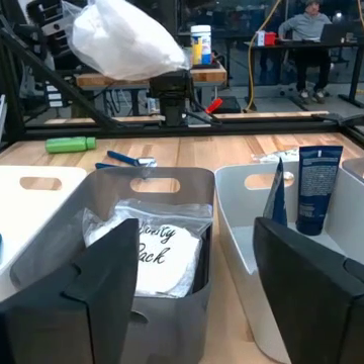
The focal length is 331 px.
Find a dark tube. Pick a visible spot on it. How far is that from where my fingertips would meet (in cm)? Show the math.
Where the fingertips would meet: at (204, 236), depth ≈ 10.9 cm
Dark tube: at (317, 189), depth ≈ 35.5 cm
Ahead = object depth - fingertip depth = 35.5 - 10.9 = 24.6 cm
Right of the fingertips ≈ 14.7 cm
Down from the fingertips ≈ -0.9 cm
Straight-line distance = √(ahead² + right² + down²) = √(24.6² + 14.7² + (-0.9)²) = 28.7 cm
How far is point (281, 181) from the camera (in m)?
0.305
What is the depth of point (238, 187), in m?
0.375
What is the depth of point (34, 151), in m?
0.690
